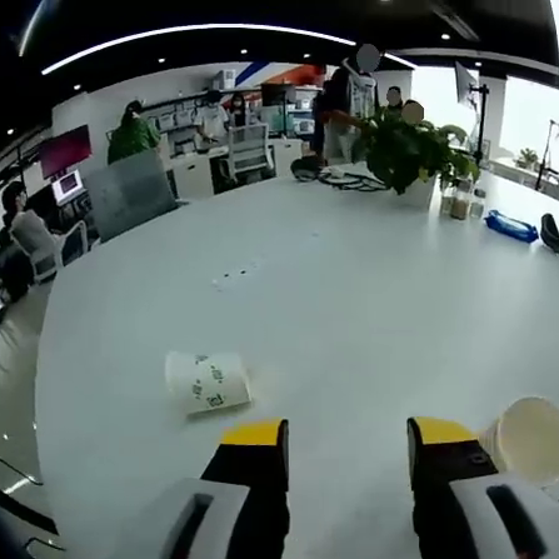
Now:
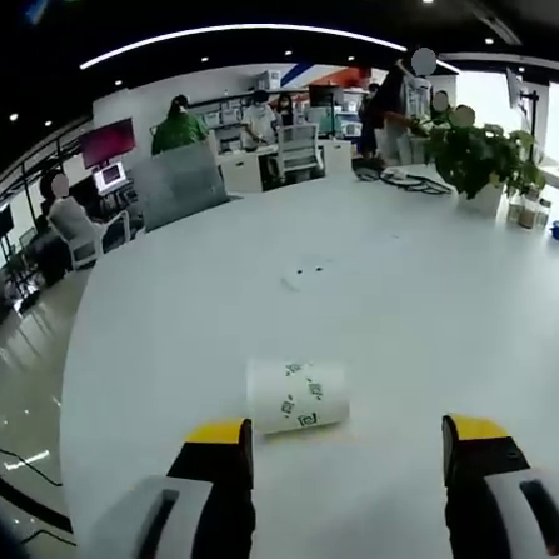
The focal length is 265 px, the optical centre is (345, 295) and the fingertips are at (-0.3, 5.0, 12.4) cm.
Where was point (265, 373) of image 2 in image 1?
[179, 362]
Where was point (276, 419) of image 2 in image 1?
[191, 401]
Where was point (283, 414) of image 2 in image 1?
[194, 396]
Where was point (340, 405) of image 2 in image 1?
[240, 388]
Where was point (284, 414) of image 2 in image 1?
[195, 396]
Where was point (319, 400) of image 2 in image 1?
[221, 383]
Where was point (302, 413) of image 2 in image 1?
[208, 395]
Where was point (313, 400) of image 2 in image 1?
[216, 384]
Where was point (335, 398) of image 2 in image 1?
[235, 381]
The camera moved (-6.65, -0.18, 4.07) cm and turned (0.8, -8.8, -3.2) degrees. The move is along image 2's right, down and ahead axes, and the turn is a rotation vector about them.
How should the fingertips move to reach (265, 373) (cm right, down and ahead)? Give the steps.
Match in image 1: (179, 362)
Lens distortion: too large to triangulate
Depth: about 20.0 cm
Right of the camera: about -6.5 cm
Down from the camera: about 6.3 cm
From the fingertips = (right, down, depth) - fingertips = (-6.5, 6.3, 20.0) - (-0.3, 5.0, 12.4) = (-6.2, 1.3, 7.6) cm
Would the fingertips close on that exact spot? no
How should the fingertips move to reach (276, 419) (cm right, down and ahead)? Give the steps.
Match in image 1: (191, 401)
Lens distortion: too large to triangulate
Depth: about 18.9 cm
Right of the camera: about -5.4 cm
Down from the camera: about 9.8 cm
From the fingertips = (right, down, depth) - fingertips = (-5.4, 9.8, 18.9) - (-0.3, 5.0, 12.4) = (-5.1, 4.8, 6.5) cm
Would the fingertips close on that exact spot? no
